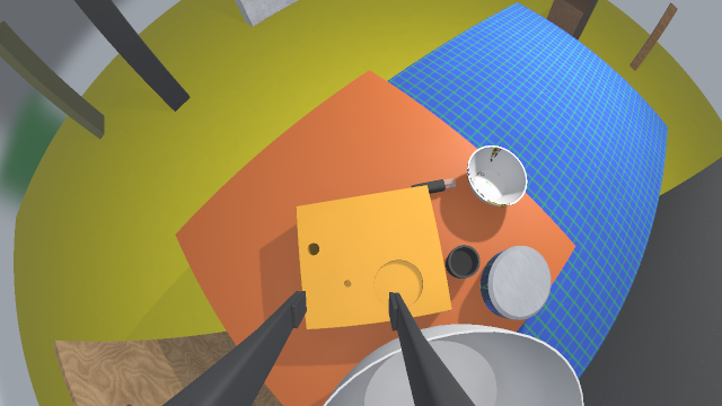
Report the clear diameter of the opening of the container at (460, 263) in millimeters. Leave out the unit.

32

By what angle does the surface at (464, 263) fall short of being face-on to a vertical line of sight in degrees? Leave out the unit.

1

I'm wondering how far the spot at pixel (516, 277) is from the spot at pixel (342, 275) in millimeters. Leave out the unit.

190

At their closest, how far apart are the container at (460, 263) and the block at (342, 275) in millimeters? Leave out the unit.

8

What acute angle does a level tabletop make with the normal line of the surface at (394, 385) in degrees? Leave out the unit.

90

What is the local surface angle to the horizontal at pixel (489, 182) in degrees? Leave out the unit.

0

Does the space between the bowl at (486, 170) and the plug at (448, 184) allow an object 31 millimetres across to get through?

No.

